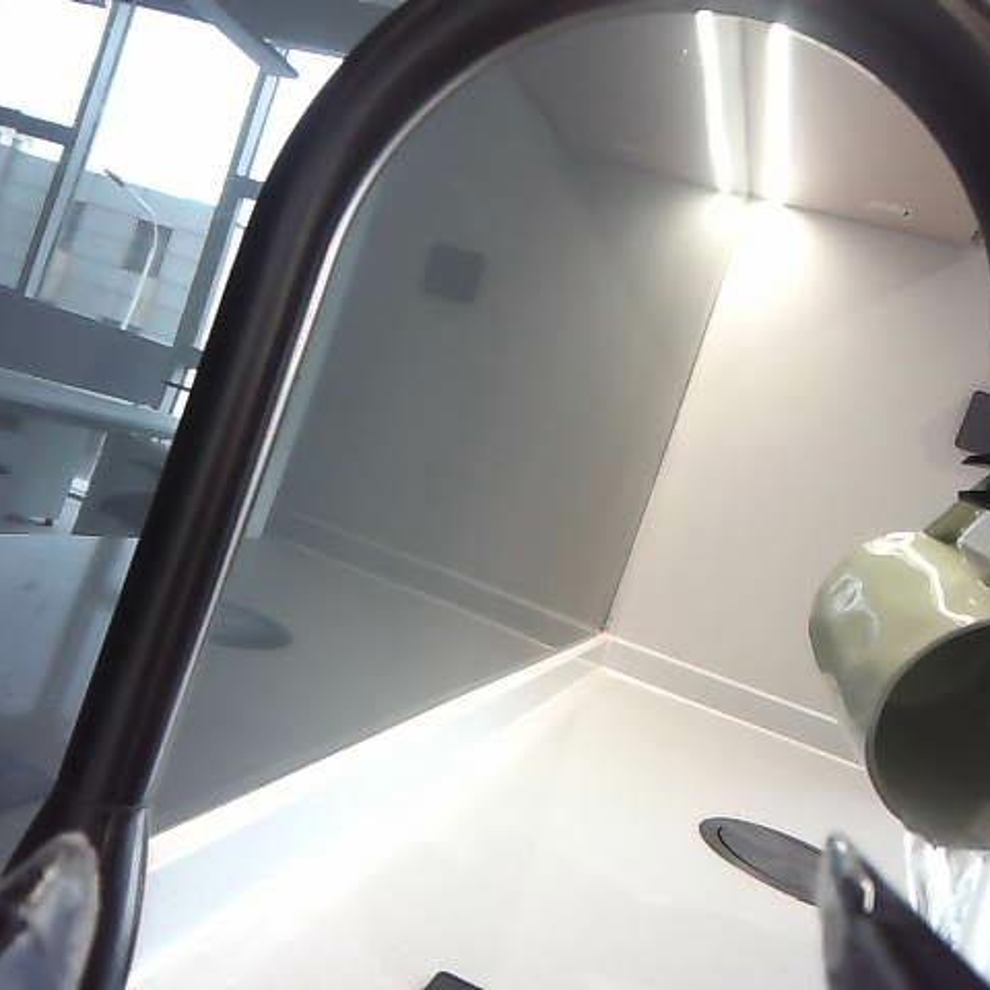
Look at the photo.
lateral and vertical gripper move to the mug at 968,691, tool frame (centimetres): 17.6 to the right; 16.9 down
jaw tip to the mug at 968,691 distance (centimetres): 33.3
